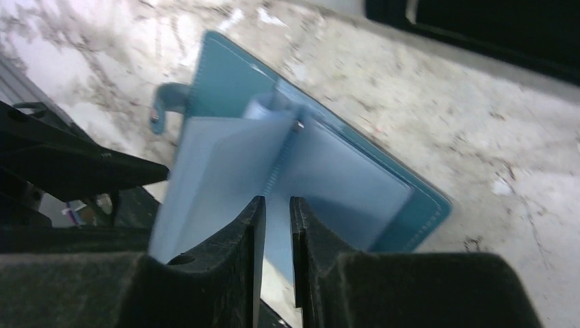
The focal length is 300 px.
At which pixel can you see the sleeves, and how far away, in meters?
[219,157], 0.124 meters

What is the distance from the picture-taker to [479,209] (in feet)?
0.381

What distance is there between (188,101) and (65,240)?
107mm

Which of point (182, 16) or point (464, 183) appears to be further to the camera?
point (182, 16)

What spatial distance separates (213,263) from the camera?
0.227 ft

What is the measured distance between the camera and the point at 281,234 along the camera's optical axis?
0.181m

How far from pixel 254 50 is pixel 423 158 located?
0.103m

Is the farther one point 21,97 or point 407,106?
point 21,97

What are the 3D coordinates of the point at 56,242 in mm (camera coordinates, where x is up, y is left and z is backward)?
(-35, 106, -132)

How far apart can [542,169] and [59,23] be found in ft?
1.308

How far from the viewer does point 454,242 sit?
0.125 metres

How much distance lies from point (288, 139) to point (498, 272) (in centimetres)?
13.1

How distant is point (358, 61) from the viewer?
12.9 centimetres

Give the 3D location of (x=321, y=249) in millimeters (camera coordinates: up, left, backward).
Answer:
(-23, -8, -81)

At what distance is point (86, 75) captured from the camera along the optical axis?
0.287 meters

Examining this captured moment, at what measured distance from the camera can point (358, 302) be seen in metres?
0.030

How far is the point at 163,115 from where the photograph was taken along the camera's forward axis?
17.7cm
